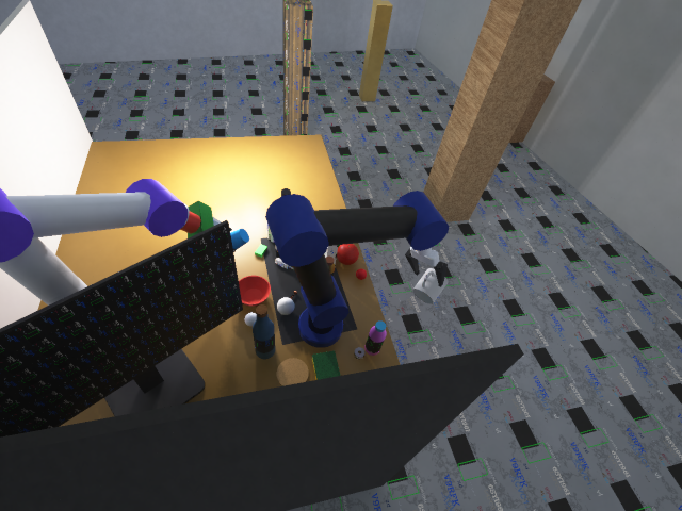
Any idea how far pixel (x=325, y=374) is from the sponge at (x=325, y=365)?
It comes to 2.6 centimeters.

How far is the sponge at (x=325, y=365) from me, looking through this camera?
110.6 centimeters or so.

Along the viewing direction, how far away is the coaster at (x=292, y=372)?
Estimated at 110.7 centimeters.

